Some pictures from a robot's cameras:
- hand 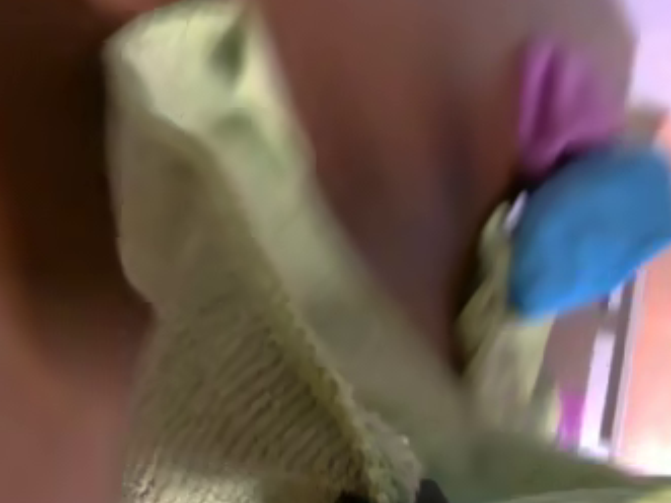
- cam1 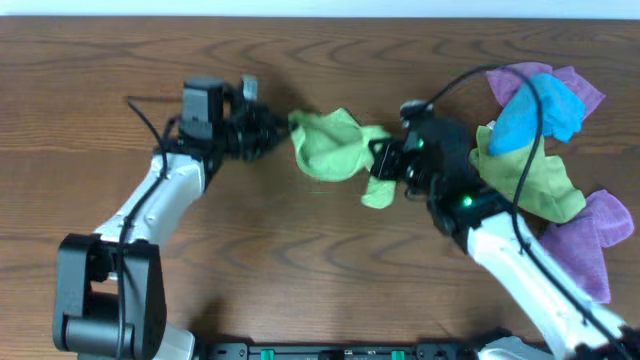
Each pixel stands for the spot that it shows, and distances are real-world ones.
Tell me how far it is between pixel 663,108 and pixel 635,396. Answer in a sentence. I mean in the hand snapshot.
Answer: My estimate is 0.577 metres.
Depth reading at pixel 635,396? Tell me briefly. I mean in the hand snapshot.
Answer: Looks like 1.301 metres.
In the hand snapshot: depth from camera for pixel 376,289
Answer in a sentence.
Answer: I'd estimate 0.380 metres.
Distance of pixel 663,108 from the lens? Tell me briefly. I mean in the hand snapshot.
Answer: Maybe 1.200 metres.
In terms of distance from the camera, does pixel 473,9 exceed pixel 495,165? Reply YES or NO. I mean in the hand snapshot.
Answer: NO
